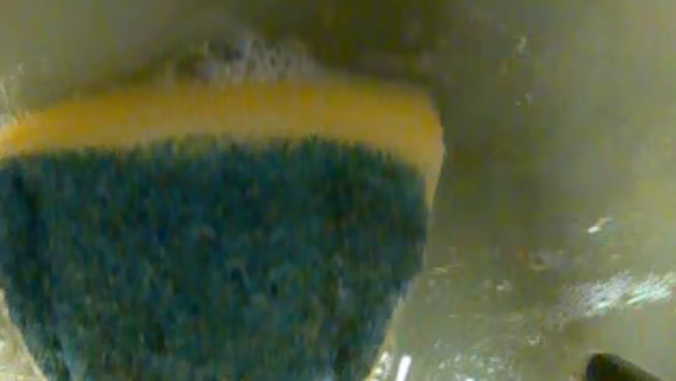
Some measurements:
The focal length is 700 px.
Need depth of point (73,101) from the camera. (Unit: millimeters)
It's roughly 90 millimeters from the lens.
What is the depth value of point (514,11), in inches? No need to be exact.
Its depth is about 4 inches.
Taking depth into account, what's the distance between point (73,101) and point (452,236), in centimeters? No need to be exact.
About 6 centimeters.
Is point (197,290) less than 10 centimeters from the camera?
Yes
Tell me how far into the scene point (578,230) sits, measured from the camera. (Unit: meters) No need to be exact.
It's roughly 0.10 meters from the lens.
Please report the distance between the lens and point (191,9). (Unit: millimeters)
88 millimeters, roughly.
